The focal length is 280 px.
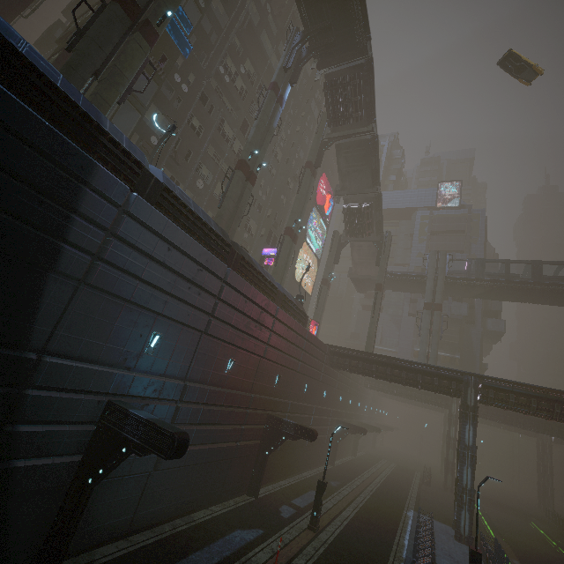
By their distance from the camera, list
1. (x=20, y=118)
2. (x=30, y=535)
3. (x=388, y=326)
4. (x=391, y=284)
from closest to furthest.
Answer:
(x=20, y=118) → (x=30, y=535) → (x=391, y=284) → (x=388, y=326)

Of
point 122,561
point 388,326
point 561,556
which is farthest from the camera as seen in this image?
point 388,326

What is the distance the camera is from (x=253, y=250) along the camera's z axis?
35156 mm

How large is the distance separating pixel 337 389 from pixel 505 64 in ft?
132

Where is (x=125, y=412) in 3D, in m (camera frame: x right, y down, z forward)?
(-5.14, 4.30, 9.27)

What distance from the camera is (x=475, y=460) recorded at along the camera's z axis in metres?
22.1

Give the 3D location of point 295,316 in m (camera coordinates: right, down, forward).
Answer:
(1.17, 2.98, 24.14)

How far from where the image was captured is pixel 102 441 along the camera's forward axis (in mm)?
9172

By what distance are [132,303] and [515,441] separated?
280 ft

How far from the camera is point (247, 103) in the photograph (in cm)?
3241

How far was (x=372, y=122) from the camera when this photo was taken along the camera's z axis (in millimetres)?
30938

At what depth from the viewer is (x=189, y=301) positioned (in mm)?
12711

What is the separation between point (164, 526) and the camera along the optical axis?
1239 centimetres

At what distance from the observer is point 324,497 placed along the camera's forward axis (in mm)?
21719

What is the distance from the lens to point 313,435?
17.8m

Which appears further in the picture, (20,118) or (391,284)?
(391,284)

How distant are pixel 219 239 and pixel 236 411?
999 centimetres

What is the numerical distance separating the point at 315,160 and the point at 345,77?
8.37 meters

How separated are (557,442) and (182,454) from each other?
62847 mm

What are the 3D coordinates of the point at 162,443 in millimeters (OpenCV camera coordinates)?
(-3480, 4713, 8219)

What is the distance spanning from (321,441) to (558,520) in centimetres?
3304

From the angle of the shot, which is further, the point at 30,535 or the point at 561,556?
the point at 561,556

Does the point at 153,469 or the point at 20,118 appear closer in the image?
the point at 20,118
